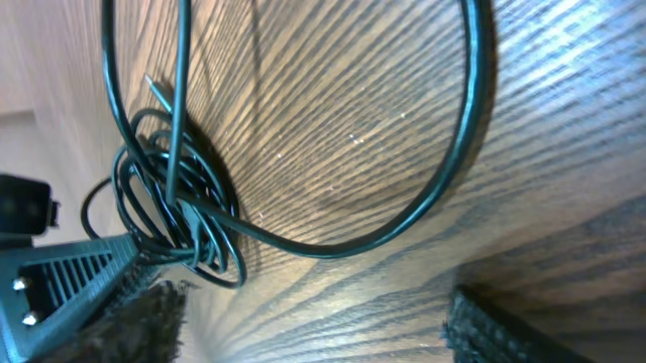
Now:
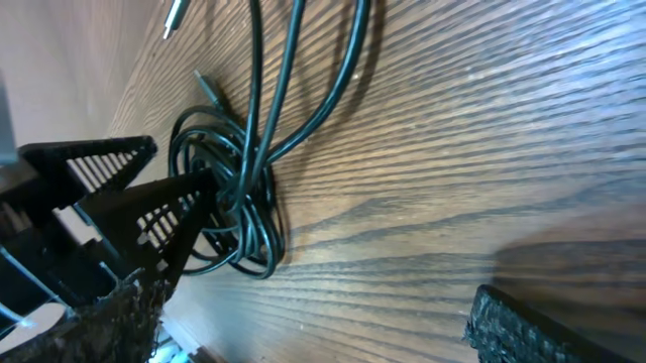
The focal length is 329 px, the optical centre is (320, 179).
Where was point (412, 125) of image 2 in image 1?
[330, 187]
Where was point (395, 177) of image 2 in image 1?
[333, 234]
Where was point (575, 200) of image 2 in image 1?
[459, 226]
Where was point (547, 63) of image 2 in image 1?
[398, 123]
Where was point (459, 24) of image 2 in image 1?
[333, 104]
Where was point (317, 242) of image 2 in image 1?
[296, 305]
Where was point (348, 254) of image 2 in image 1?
[323, 310]
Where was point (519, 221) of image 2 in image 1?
[429, 252]
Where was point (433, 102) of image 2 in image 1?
[337, 166]
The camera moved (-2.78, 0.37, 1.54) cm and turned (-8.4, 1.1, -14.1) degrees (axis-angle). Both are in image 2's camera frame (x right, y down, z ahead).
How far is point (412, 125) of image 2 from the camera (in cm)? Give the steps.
Same point in image 1: (330, 187)
Lens distortion: small
With the camera's turn undone = (330, 187) rotated by (8.4, -1.1, 14.1) degrees = (327, 140)
Shift in x = 327 - 412 = -85 px
Pixels from centre = 327 - 320 = 7 px
Depth = (focal length * move right - pixels from centre * move ahead) / shift = (329 * (-2.78) - 7 * 1.54) / (-85) = (-914.62 - 10.78) / (-85) = -925.4 / (-85) = 10.9 cm
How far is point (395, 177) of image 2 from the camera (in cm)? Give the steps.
Same point in image 1: (333, 234)
Lens distortion: small
With the camera's turn undone = (333, 234) rotated by (8.4, -1.1, 14.1) degrees = (319, 186)
Shift in x = 319 - 395 = -76 px
Pixels from centre = 319 - 320 = -1 px
Depth = (focal length * move right - pixels from centre * move ahead) / shift = (329 * (-2.78) - (-1) * 1.54) / (-76) = (-914.62 - (-1.54)) / (-76) = -913.08 / (-76) = 12.0 cm
